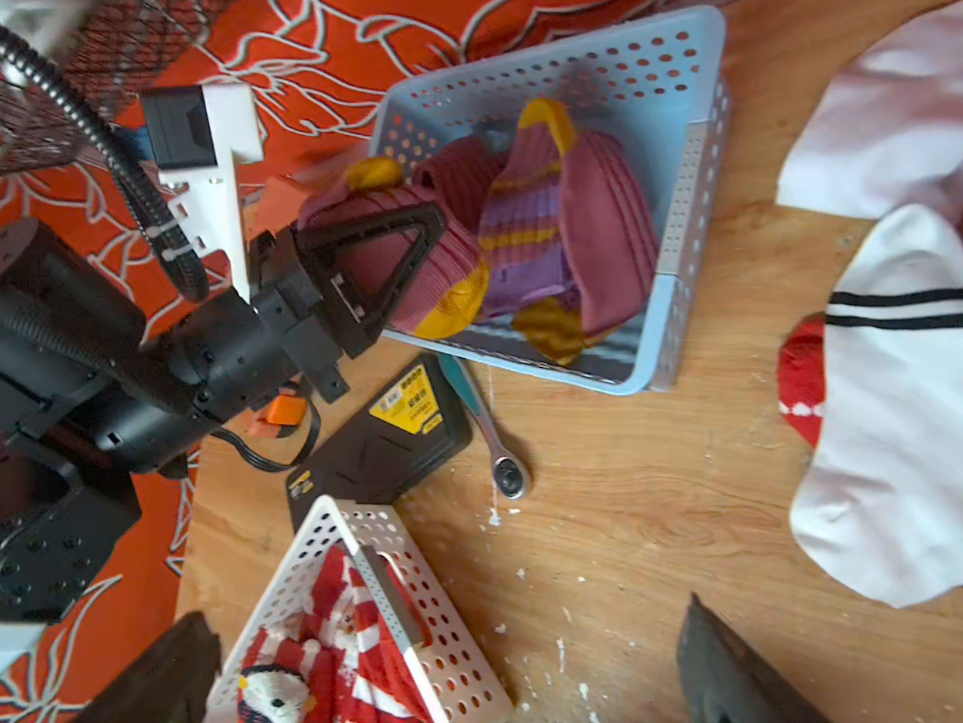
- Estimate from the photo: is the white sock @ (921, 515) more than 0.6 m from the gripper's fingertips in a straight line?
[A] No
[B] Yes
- [A]
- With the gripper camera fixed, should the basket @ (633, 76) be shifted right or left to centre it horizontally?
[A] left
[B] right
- [A]
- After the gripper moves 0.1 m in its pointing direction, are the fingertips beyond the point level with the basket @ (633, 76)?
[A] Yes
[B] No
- [B]
